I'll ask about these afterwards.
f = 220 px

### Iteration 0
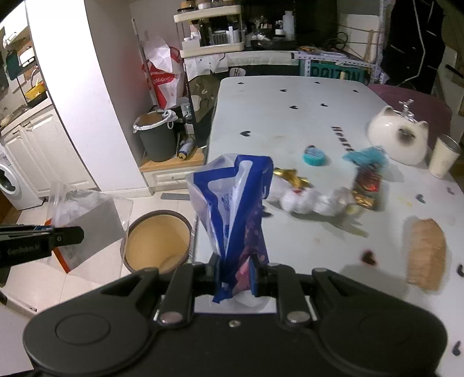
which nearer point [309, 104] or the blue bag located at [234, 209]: blue bag located at [234, 209]
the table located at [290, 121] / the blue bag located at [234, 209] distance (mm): 519
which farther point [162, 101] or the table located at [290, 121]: point [162, 101]
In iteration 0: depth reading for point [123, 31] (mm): 976
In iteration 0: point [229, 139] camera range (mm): 536

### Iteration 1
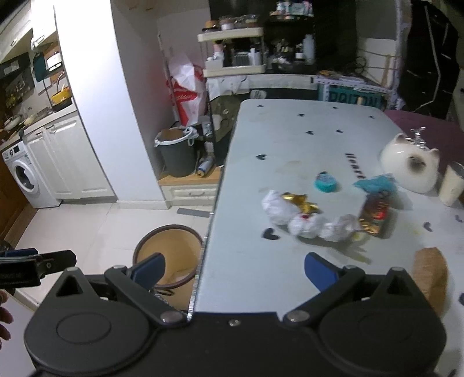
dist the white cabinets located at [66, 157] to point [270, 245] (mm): 1726
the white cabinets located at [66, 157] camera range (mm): 1290
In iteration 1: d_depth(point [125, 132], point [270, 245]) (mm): 765
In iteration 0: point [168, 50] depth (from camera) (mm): 983
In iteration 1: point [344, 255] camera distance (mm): 329
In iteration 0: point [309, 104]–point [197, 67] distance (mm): 643
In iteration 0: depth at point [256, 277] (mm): 95
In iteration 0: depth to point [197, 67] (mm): 989
